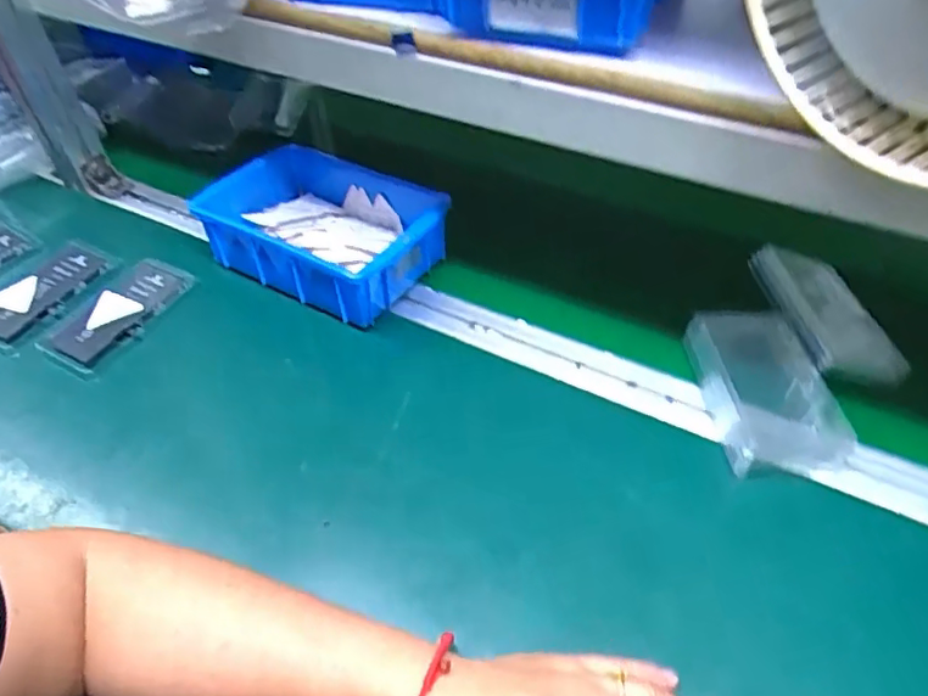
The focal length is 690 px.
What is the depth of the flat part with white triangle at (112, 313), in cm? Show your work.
Endpoints: (58, 361), (175, 268)
Actual span ≈ 13.2 cm
Span in the image = √((175 - 58)² + (361 - 268)²) = 149 px
Depth = focal length · actual span / span in the image = 690 · 13.2 / 149 = 61.1 cm
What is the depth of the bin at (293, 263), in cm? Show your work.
Endpoints: (199, 191), (429, 270)
Actual span ≈ 22.4 cm
Span in the image = √((429 - 199)² + (270 - 191)²) = 243 px
Depth = focal length · actual span / span in the image = 690 · 22.4 / 243 = 63.6 cm
